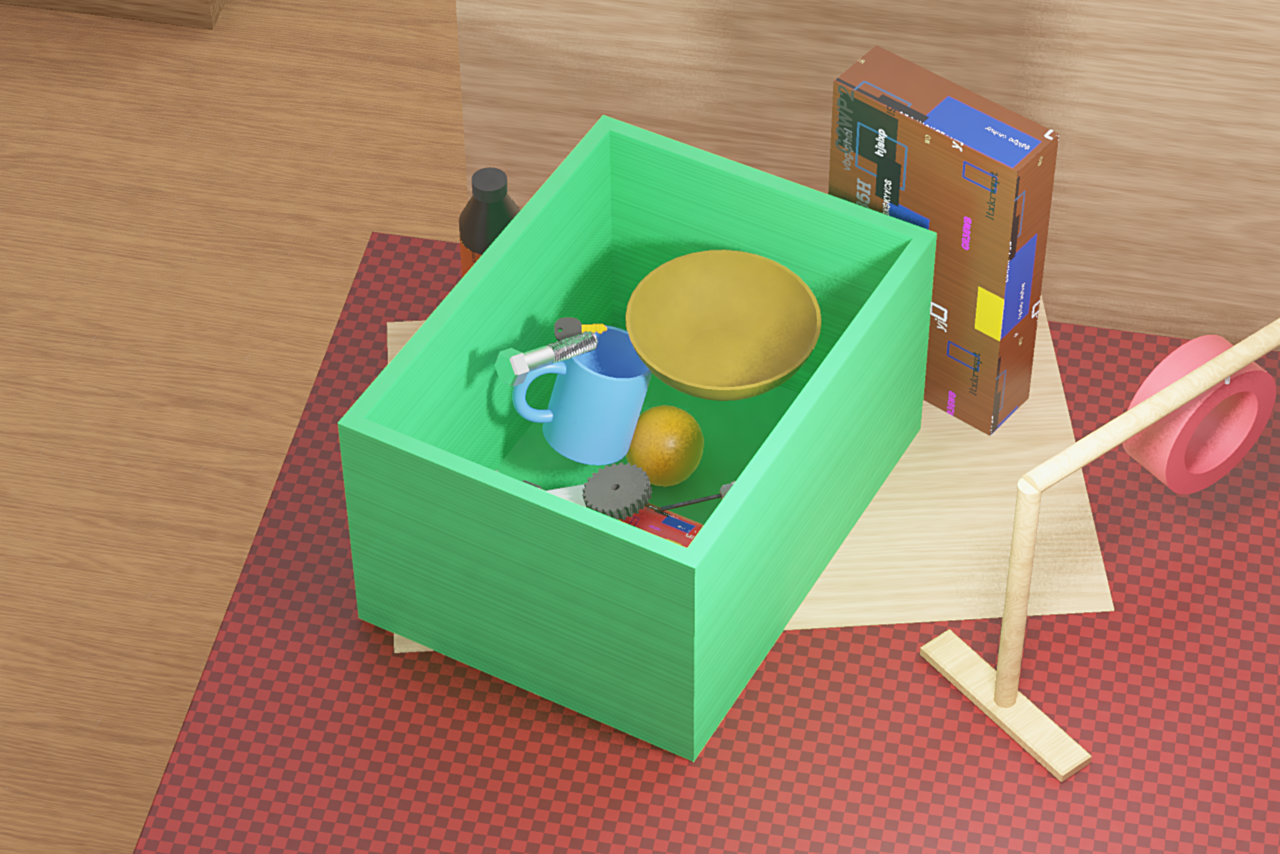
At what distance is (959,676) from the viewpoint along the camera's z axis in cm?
244.5

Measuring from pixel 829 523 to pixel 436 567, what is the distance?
321 mm

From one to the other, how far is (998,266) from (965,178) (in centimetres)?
8.1

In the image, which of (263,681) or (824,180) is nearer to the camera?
(263,681)

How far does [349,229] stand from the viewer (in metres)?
3.910

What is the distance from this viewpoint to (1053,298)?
3199mm

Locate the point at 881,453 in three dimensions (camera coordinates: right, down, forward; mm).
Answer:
(195, 21, 2567)

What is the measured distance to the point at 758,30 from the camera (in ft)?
9.941

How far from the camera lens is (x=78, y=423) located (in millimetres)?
3680

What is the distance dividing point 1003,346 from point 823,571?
236 mm

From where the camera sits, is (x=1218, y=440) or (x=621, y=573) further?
(x=1218, y=440)

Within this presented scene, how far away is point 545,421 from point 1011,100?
0.725 metres

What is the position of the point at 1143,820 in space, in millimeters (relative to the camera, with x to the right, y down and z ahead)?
(375, 293, 2363)

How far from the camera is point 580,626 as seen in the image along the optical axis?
2362 mm

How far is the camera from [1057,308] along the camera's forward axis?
10.523ft

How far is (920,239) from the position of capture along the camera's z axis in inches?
97.79

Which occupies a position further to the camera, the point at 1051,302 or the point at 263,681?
the point at 1051,302

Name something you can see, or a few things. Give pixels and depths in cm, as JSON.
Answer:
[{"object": "bolt", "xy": [523, 364], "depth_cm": 244.6}, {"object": "mug", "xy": [592, 400], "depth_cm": 249.8}]
